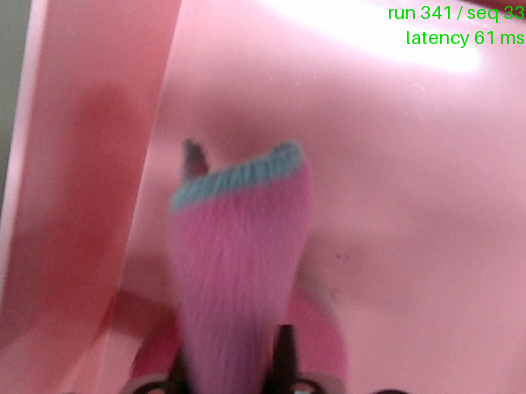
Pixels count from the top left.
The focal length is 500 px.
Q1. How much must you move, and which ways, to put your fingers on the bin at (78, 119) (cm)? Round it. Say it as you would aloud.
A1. left by five centimetres, up by eight centimetres, forward by one centimetre

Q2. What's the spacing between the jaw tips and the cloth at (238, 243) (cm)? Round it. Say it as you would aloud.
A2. five centimetres

